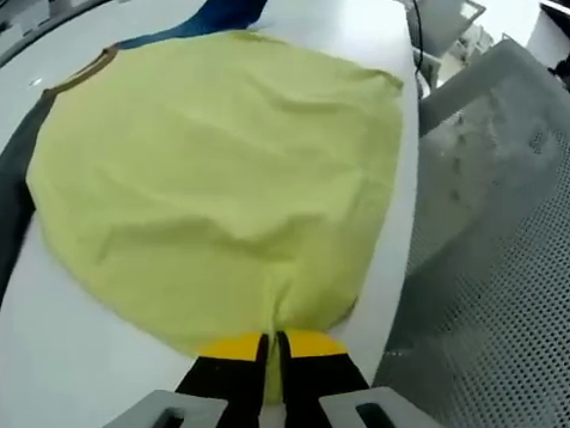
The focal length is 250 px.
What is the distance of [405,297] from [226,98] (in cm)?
21.8

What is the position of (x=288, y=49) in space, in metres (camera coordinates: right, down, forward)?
(0.009, -0.221, 0.291)

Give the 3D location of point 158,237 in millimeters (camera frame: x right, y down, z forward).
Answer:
(-75, 14, 137)

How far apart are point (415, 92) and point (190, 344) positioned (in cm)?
36.7

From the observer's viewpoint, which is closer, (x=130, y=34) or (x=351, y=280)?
(x=351, y=280)

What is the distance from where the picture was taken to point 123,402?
3.37 inches

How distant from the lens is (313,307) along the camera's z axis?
12.7cm

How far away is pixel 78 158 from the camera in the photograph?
157 mm

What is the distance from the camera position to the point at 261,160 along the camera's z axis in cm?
17.7

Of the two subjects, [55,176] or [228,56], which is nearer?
[55,176]

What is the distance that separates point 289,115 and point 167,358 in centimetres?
20.0

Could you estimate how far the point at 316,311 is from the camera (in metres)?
0.127

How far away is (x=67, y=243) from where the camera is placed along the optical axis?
12.3 cm

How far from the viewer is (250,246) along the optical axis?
0.466 feet

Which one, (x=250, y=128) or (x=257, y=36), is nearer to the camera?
(x=250, y=128)

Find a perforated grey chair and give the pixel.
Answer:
(523,254)

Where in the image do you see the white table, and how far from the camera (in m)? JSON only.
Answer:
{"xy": [105, 361], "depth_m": 0.095}

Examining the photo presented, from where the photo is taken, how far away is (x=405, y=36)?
482 mm

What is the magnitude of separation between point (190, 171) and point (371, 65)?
301 millimetres
